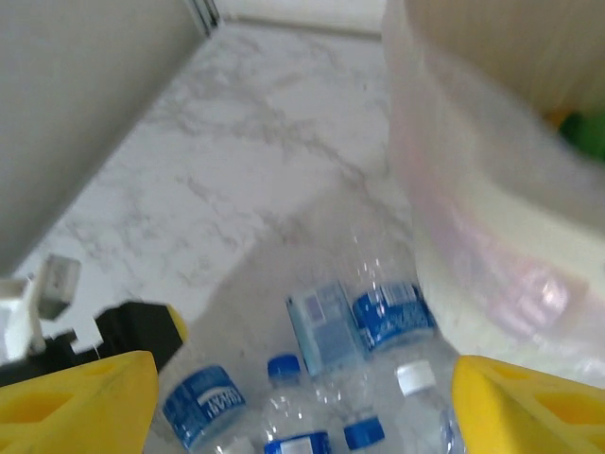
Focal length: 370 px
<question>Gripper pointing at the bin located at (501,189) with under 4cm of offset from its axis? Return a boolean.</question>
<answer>false</answer>
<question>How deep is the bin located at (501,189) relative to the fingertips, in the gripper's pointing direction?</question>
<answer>approx. 3.1cm</answer>
